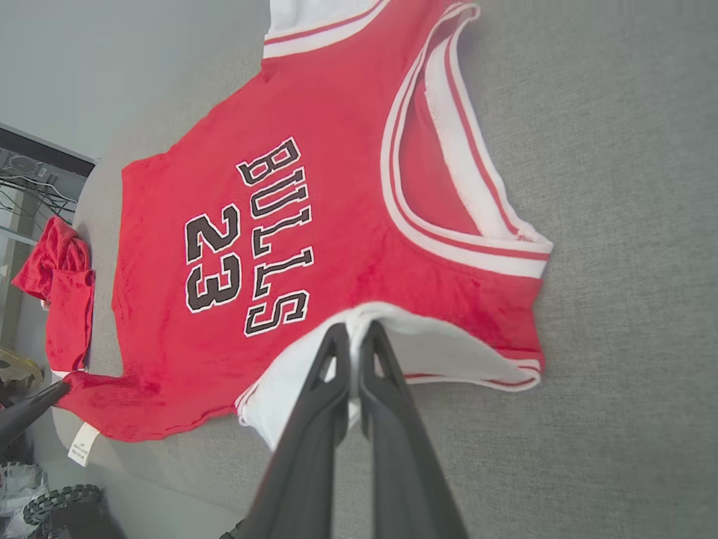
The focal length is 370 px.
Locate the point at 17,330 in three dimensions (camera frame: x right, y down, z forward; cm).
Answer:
(-172.9, 31.0, 177.6)

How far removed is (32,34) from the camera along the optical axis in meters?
0.60

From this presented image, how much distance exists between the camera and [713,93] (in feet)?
0.50

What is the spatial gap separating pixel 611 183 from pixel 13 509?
2.19 meters

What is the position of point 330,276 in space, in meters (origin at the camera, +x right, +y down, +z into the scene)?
(-0.018, 0.005, 0.237)

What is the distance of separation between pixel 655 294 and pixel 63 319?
624 millimetres

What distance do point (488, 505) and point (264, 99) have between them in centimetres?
32.6

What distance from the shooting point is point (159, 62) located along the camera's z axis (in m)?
0.70

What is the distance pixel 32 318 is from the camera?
1632 mm

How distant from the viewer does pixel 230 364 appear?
0.938 feet

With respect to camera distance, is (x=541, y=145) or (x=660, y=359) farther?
(x=541, y=145)

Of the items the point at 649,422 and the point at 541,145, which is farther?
the point at 541,145

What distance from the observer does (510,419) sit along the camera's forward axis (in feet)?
0.58

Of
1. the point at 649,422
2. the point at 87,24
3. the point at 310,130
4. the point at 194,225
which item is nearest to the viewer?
the point at 649,422

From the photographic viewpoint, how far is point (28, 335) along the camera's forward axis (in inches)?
64.65

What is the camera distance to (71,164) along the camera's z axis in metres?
1.23

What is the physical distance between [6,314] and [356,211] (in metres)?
2.32

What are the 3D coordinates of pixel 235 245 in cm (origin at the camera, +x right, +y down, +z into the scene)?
(-10.0, -1.9, 29.9)

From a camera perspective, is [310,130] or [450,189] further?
[310,130]

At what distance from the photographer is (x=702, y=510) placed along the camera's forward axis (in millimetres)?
137

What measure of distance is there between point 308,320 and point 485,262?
0.12 metres

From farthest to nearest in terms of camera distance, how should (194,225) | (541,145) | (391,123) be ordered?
(194,225)
(391,123)
(541,145)

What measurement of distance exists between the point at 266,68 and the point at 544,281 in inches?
10.93
